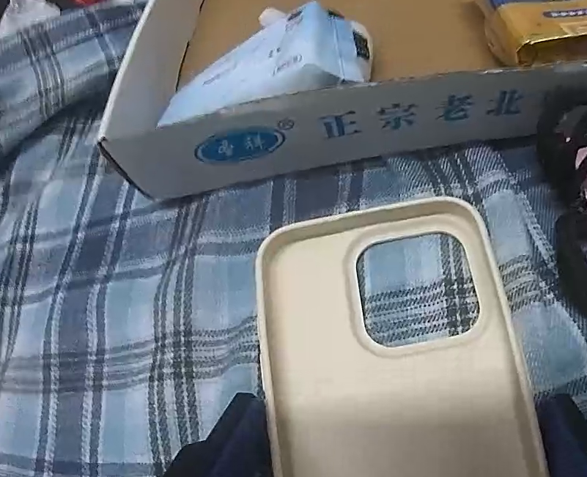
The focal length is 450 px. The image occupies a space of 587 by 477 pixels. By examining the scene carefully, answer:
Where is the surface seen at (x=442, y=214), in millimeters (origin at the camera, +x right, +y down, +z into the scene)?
(49, -8, 142)

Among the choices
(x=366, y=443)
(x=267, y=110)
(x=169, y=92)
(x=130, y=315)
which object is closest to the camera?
(x=366, y=443)

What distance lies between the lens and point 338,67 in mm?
136

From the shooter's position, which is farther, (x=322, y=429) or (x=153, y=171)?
(x=153, y=171)

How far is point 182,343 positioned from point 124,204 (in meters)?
0.08

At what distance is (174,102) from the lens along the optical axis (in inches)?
6.52

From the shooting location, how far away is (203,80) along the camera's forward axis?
159 mm

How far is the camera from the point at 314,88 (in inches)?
5.30

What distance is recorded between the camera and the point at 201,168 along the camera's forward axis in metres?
0.16

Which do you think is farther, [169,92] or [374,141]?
[169,92]

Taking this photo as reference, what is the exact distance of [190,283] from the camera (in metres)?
0.16

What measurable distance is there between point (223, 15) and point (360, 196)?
162mm

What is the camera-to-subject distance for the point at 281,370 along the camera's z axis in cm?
13.0

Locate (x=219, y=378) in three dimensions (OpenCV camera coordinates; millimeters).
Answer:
(-25, 44, 138)

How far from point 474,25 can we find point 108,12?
8.56 inches

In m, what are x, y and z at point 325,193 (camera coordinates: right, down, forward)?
(0.011, -0.016, 0.163)

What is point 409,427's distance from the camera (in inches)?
4.40

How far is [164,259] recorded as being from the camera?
0.17 meters

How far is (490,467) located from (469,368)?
0.03 m

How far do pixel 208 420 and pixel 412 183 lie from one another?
10.5 centimetres

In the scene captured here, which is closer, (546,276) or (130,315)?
(546,276)

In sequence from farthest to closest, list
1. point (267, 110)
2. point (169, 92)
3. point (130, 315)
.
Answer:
point (169, 92) > point (130, 315) > point (267, 110)

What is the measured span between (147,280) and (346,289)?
0.254ft
